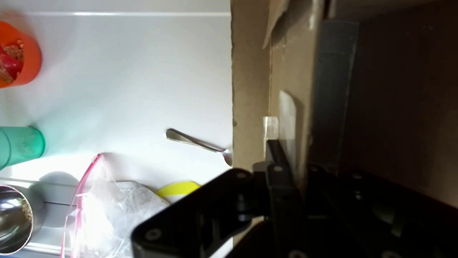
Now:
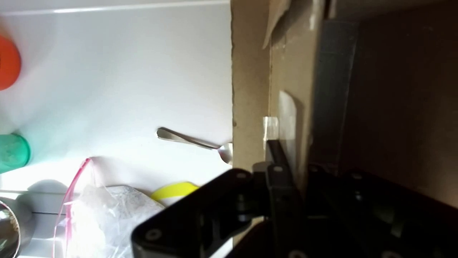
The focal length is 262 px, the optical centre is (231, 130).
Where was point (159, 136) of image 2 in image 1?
[167, 136]
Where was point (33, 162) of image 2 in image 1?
[47, 154]
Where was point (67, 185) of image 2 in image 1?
[78, 178]
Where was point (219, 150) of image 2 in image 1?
[224, 153]
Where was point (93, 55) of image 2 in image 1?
[110, 57]
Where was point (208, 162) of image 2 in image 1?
[212, 164]
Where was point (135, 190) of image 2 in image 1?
[142, 186]
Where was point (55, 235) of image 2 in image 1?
[66, 224]
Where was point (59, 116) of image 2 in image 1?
[75, 112]
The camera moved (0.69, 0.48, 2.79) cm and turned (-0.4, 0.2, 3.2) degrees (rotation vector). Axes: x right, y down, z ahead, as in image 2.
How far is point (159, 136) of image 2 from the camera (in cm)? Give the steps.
Match in image 1: (167, 136)
Lens distortion: small
With the camera's turn undone = (167, 136) rotated by (0.4, -0.2, -3.2) degrees = (166, 138)
Shift in x = 166 - 159 = 7 px, too small to triangulate
Depth: about 45.0 cm
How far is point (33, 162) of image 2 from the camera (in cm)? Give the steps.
Match in image 1: (47, 154)
Lens distortion: small
With the camera's turn undone = (47, 154) rotated by (0.4, -0.2, -3.2) degrees = (47, 162)
Shift in x = 47 - 33 = 14 px
Pixels from centre = 47 - 231 = -184 px
Depth = (focal length * move right - pixels from centre * move ahead) / shift = (262 * 0.69 - (-184) * 2.79) / 14 = (180.78 - (-513.36)) / 14 = 694.14 / 14 = 49.6 cm
